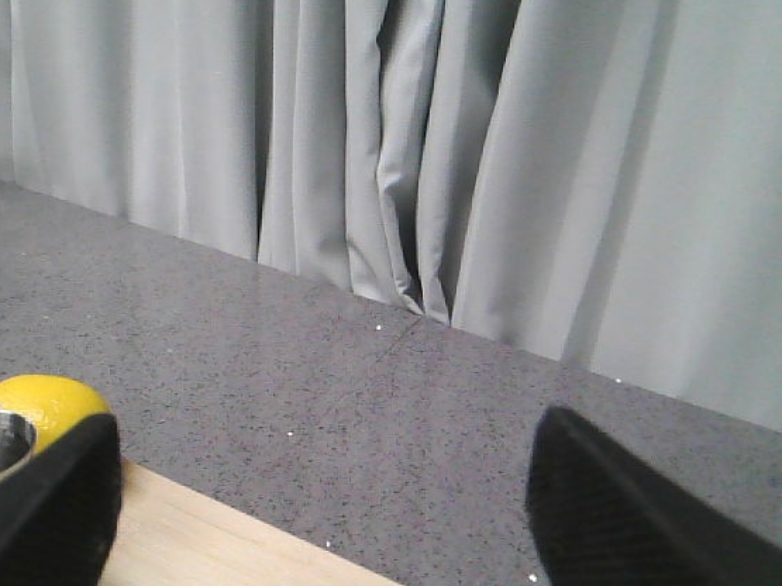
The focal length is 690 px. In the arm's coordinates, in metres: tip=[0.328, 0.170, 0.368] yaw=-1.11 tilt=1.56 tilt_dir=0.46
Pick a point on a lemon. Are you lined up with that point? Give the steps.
Lemon: at (54, 402)
Where the gripper would land if lowered straight down: below the image
Error right in the image ≈ -0.146 m
Error up in the image ≈ 0.238 m
Image right, in the arm's axes = (cos(yaw), sin(yaw)) = (cos(-1.11), sin(-1.11)) = (0.445, -0.896)
Image up, in the arm's axes = (-sin(yaw), cos(yaw)) = (0.896, 0.445)
Move = error right · image right + error up · image up = -0.146 · (0.445, -0.896) + 0.238 · (0.896, 0.445) = (0.148, 0.237) m
Goal = tip + move = (0.328, 0.170) + (0.148, 0.237) = (0.476, 0.407) m
Distance to move = √(0.148² + 0.237²) = 0.279 m
Lined up (within 0.02 m)? 0.279 ≥ 0.02, so no
